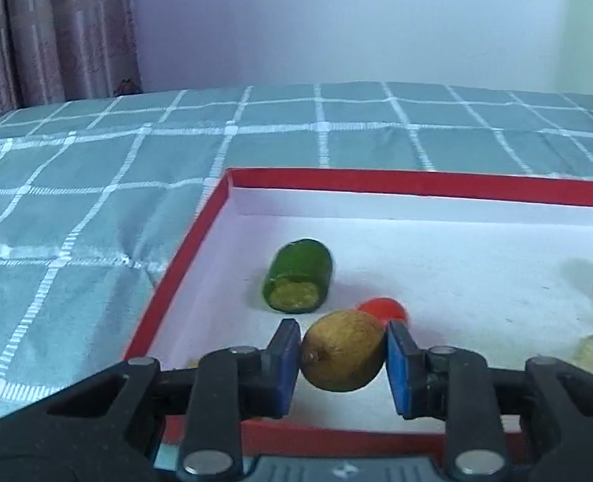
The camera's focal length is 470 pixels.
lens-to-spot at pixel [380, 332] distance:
141 mm
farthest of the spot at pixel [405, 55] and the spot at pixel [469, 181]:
The spot at pixel [405, 55]
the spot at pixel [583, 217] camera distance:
286 mm
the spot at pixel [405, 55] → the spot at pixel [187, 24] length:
576 mm
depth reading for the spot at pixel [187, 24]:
1118 mm
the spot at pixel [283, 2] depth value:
1032 mm
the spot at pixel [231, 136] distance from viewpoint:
441 mm
